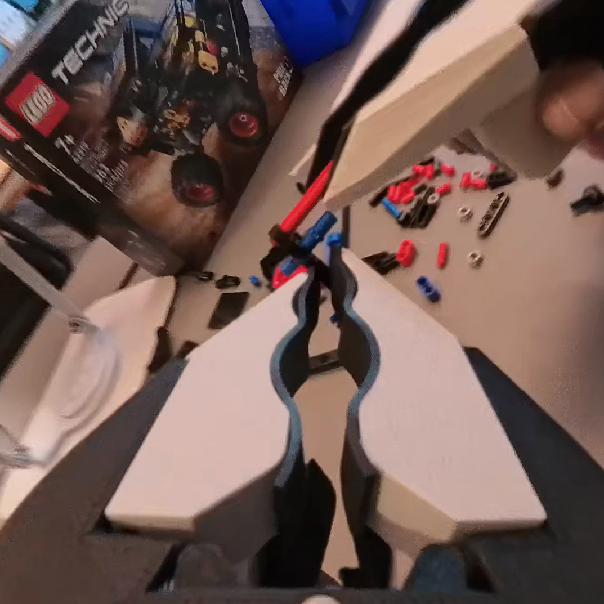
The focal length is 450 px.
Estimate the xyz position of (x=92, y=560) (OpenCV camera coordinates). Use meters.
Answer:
(-0.027, 0.034, 0.060)

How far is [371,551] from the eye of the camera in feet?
0.642

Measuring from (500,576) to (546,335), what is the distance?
169mm

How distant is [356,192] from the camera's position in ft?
0.432

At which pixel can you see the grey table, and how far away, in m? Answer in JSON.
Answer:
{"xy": [574, 327], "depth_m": 0.193}

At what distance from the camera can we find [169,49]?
379 mm

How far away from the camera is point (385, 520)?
6.8cm

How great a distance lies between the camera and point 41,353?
548 millimetres

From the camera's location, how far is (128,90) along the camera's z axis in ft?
1.170

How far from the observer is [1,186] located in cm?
37.2

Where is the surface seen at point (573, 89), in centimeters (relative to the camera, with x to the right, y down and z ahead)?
(6.9, -5.4, 11.2)

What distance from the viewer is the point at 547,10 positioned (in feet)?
0.312

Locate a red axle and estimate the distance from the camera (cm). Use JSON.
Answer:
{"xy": [308, 202], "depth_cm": 13.9}
